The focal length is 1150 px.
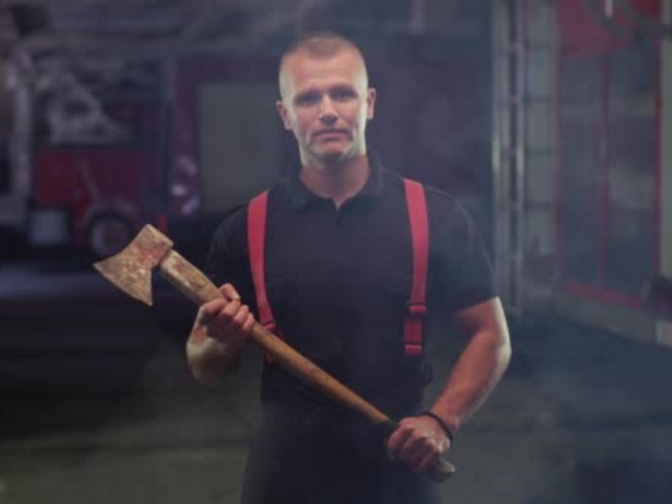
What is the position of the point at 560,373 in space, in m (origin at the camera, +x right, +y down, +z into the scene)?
(1.84, 0.99, 9.44)

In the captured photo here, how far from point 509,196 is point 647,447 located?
6.39 metres

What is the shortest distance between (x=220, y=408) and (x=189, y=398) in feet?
1.53

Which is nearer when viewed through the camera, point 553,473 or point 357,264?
point 357,264

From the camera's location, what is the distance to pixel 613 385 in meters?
8.88

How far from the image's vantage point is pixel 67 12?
25891 millimetres

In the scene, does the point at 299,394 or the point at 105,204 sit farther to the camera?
the point at 105,204

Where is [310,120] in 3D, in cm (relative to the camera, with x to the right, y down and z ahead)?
(-6, -31, 269)

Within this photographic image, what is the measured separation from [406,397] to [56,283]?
50.1 ft

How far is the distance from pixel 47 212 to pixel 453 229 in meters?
18.7

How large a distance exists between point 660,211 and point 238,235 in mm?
8620

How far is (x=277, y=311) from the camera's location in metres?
2.71

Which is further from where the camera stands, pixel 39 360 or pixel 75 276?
pixel 75 276

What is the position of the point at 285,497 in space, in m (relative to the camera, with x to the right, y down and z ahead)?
(-0.12, 0.59, 2.77)

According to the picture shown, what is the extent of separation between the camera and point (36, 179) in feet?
68.0

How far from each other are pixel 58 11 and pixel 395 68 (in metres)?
11.6

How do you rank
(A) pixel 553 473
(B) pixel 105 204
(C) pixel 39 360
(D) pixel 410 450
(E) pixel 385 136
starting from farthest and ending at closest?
(B) pixel 105 204
(E) pixel 385 136
(C) pixel 39 360
(A) pixel 553 473
(D) pixel 410 450

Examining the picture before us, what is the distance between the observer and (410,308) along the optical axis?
268 cm

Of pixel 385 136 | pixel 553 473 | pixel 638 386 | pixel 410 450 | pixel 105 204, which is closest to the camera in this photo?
pixel 410 450

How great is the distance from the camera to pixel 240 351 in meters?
2.71

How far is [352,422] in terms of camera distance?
2.72m

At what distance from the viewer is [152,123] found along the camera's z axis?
2204 centimetres

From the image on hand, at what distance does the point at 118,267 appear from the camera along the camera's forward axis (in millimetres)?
2745
